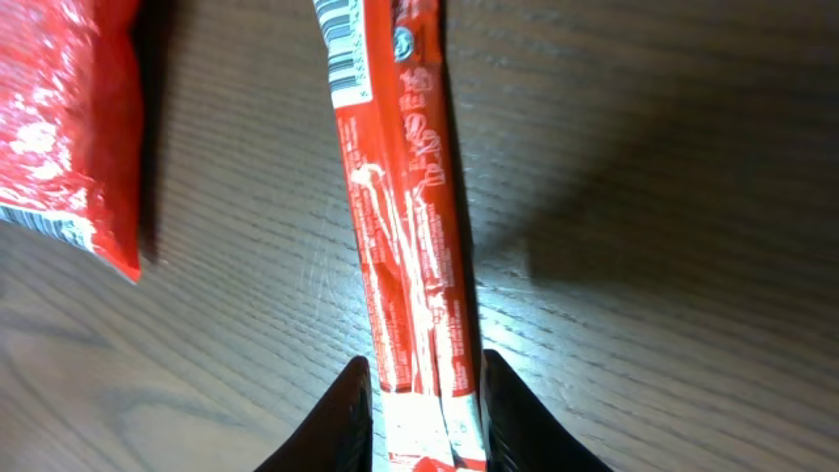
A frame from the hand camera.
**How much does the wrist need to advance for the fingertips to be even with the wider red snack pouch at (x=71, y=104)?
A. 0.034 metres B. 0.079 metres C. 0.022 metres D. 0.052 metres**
D.

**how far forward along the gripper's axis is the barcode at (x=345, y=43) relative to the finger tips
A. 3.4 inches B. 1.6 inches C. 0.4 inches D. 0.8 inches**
B.

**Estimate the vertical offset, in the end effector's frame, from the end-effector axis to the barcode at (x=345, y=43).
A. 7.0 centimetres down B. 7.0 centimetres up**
B.

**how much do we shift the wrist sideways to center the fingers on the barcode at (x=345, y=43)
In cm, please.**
1.7 centimetres left

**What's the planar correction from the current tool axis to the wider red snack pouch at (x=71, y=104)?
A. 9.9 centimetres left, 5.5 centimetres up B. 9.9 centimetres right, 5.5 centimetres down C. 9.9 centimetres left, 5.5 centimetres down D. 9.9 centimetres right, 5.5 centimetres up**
A.

